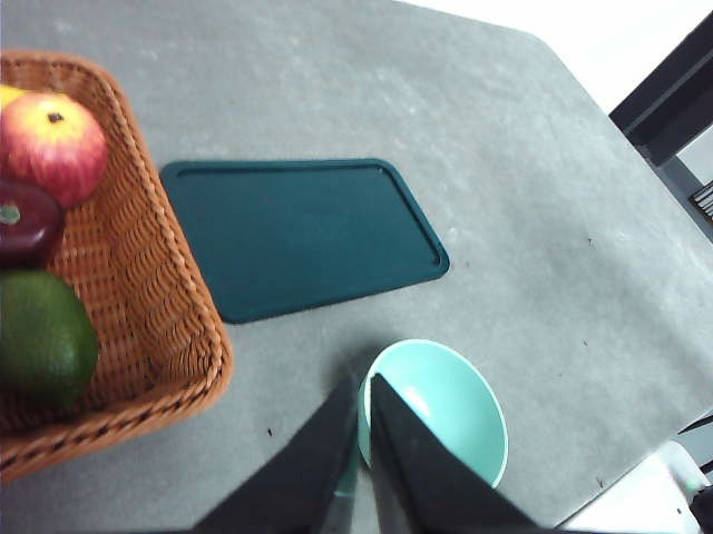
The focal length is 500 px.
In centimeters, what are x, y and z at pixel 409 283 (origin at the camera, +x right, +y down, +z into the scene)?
(4.4, 1.6, 49.5)

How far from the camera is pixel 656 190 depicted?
93.3 cm

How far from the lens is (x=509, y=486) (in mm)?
424

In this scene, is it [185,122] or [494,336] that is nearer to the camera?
[185,122]

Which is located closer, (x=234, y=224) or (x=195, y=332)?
(x=195, y=332)

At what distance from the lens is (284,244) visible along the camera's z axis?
1.481 feet

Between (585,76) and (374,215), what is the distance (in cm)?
106.0

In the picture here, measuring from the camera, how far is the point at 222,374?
0.298 meters

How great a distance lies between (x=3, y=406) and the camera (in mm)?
289

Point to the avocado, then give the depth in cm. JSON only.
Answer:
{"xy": [44, 337], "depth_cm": 27.3}

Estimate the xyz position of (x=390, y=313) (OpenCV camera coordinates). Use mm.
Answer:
(24, 43, 468)

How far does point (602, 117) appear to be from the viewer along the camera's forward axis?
1.021 m

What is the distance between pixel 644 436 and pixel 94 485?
51.4 centimetres

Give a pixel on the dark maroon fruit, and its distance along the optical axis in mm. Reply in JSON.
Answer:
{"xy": [23, 218], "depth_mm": 293}

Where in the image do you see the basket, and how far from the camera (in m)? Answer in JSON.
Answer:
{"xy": [152, 302], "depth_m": 0.337}

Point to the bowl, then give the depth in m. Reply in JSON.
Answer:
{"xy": [438, 409], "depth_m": 0.411}

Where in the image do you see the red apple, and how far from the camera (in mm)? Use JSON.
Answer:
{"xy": [51, 147], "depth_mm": 318}

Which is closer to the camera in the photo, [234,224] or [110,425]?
[110,425]

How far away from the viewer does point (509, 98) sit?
86.3cm

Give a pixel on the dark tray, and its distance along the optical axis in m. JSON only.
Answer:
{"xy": [302, 234], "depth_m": 0.468}

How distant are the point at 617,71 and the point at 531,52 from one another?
18.05 inches

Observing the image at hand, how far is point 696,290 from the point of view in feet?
2.563

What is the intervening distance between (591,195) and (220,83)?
1.895 ft
